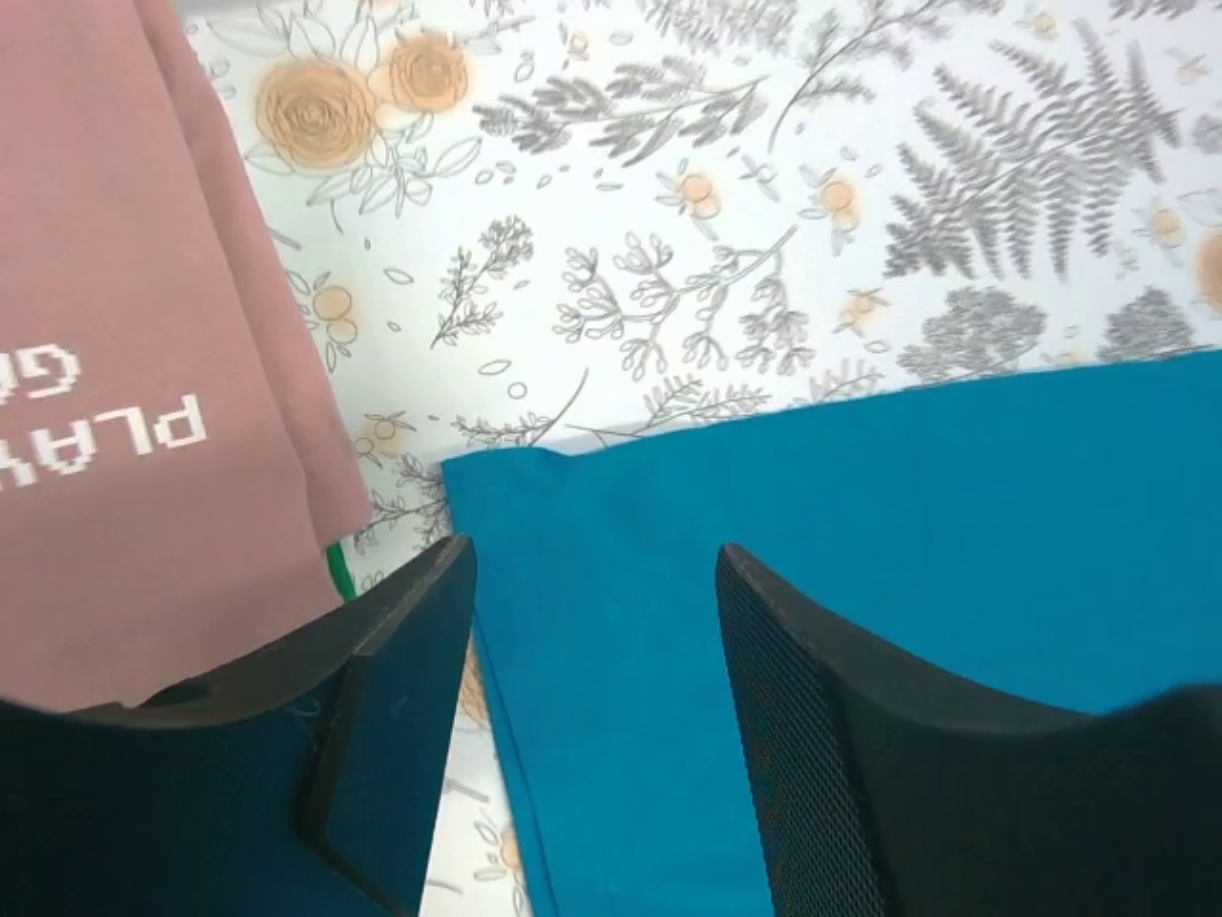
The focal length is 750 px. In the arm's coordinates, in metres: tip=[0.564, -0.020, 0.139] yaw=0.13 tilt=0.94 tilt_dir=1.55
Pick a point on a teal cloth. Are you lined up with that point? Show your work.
Teal cloth: pixel (1016, 526)
Going straight down, the gripper lands at: (523, 529)
Error right in the picture ~ 0.200 m
Error up in the picture ~ 0.001 m
Picture right, in the arm's axes = (cos(yaw), sin(yaw)) = (cos(0.13), sin(0.13)) = (0.992, 0.130)
Picture up, in the arm's axes = (-sin(yaw), cos(yaw)) = (-0.130, 0.992)
Move = error right * picture right + error up * picture up = 0.200 * (0.992, 0.130) + 0.001 * (-0.130, 0.992) = (0.198, 0.027) m
New position = tip + move = (0.564, -0.020) + (0.198, 0.027) = (0.762, 0.007) m
Distance to move = sqrt(0.198**2 + 0.027**2) = 0.200 m
Lined up (within 0.02 m)? 0.200 >= 0.02, so no
